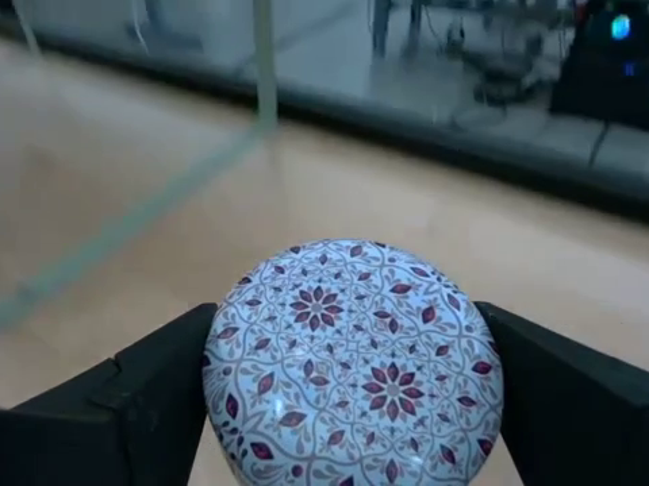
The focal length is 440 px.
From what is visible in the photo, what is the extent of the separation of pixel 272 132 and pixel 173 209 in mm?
100

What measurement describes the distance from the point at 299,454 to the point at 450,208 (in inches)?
7.82

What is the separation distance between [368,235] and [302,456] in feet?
0.55

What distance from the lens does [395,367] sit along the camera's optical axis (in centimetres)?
8.3

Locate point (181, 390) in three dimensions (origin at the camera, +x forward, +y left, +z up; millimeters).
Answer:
(79, 26, -27)

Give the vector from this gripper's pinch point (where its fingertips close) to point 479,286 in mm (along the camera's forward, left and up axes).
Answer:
(98, -68, -1)

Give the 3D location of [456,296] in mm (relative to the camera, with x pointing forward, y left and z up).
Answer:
(96, -28, -12)

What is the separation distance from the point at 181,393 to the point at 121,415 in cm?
2.1

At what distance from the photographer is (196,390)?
86 millimetres

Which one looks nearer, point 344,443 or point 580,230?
point 344,443

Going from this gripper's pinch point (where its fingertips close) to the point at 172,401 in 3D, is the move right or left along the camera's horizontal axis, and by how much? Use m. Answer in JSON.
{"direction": "left", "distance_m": 0.031}

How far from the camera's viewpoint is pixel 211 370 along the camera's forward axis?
8.3 cm

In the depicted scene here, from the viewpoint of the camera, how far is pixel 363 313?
0.294 ft

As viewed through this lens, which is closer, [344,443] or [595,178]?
[344,443]

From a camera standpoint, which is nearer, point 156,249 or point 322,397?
point 322,397

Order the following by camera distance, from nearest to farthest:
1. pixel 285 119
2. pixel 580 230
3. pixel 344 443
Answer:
pixel 344 443 < pixel 580 230 < pixel 285 119

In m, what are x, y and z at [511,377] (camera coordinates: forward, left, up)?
(0.086, -0.036, -0.026)

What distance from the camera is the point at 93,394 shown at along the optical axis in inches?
2.34

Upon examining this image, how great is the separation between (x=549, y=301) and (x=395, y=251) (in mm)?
132

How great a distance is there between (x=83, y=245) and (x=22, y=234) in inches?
1.61

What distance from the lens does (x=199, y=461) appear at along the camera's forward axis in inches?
5.91

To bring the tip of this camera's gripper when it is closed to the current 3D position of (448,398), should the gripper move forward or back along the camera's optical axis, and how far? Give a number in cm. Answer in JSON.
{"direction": "back", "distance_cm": 2.8}

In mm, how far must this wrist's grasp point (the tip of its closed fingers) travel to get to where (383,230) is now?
132

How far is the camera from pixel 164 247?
0.23 meters

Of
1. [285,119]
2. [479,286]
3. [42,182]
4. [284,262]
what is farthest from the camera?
[285,119]

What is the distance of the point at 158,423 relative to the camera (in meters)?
0.07

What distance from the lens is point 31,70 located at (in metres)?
0.41
